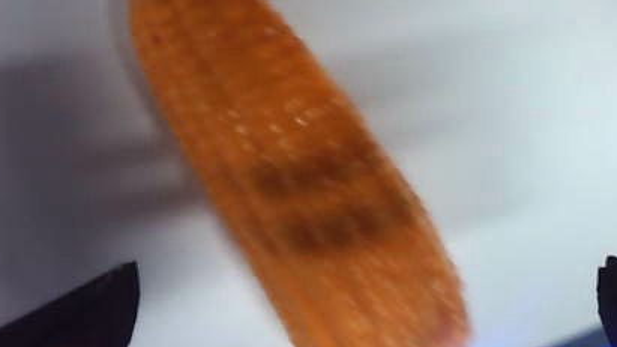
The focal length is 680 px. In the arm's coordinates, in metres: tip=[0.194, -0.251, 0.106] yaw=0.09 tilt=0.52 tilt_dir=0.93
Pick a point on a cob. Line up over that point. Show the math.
Cob: pixel (293, 212)
Where the gripper would land: (329, 263)
Error right in the picture ≈ -0.008 m
Error up in the picture ≈ 0.012 m
Picture right, in the arm's axes = (cos(yaw), sin(yaw)) = (cos(0.09), sin(0.09)) = (0.996, 0.090)
Picture up, in the arm's axes = (-sin(yaw), cos(yaw)) = (-0.090, 0.996)
Move = error right * picture right + error up * picture up = -0.008 * (0.996, 0.090) + 0.012 * (-0.090, 0.996) = (-0.009, 0.011) m
Target = tip + move = (0.194, -0.251) + (-0.009, 0.011) = (0.185, -0.240) m
Distance to move = sqrt((-0.009)^2 + 0.011^2) = 0.014 m
Lined up to begin with (within 0.02 m)? 0.014 < 0.02, so yes
